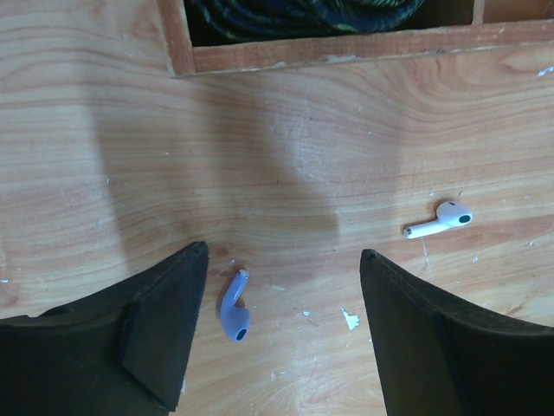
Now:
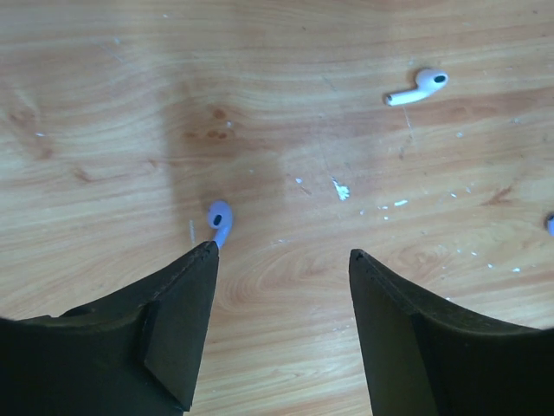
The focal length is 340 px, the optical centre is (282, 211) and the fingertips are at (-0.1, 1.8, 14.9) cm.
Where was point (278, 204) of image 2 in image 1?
[281, 338]
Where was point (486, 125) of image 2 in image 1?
[502, 249]
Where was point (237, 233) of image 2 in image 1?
[235, 369]
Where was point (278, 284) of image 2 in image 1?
[276, 414]
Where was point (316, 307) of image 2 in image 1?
out of view
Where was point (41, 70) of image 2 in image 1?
[11, 213]
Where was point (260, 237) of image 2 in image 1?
[259, 371]
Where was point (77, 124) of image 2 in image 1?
[52, 268]
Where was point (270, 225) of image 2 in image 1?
[272, 358]
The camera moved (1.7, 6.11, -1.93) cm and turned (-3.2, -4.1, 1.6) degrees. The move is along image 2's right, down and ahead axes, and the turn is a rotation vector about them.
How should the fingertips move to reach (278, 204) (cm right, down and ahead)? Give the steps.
Match in image 1: (281, 338)
Lens distortion: small
Corrected for the turn = (281, 338) rotated by (3.2, 4.1, -1.6) degrees = (308, 317)
Shift in y = 317 - 204 = 113 px
Pixels from centre = 317 - 211 = 106 px
Depth = (focal length · move down - pixels from centre · move ahead) / shift = (340 · 6.11 - 106 · (-1.93)) / 113 = (2077.4 - (-204.58)) / 113 = 2281.98 / 113 = 20.2 cm
Right of the camera = (x - centre x) · depth / focal length = (278 - 282) · 20.2 / 340 = -0.2 cm
Down from the camera = (y - centre y) · depth / focal length = (204 - 211) · 20.2 / 340 = -0.4 cm
Offset = (right, down, depth) - fingertips = (-0.2, -0.4, 20.2) - (-0.1, 1.8, 14.9) = (-0.1, -2.2, 5.3) cm
Between the fingers? no
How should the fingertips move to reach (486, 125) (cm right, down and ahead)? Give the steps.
Match in image 1: (502, 249)
Lens distortion: small
Corrected for the turn = (502, 249) rotated by (3.2, 4.1, -1.6) degrees = (538, 225)
Shift in y = 225 - 125 = 100 px
Pixels from centre = 225 - 211 = 14 px
Depth = (focal length · move down - pixels from centre · move ahead) / shift = (340 · 6.11 - 14 · (-1.93)) / 100 = (2077.4 - (-27.02)) / 100 = 2104.42 / 100 = 21.0 cm
Right of the camera ≈ 12.8 cm
Down from the camera ≈ -5.4 cm
Offset = (right, down, depth) - fingertips = (12.8, -5.4, 21.0) - (-0.1, 1.8, 14.9) = (12.9, -7.2, 6.1) cm
Between the fingers? no
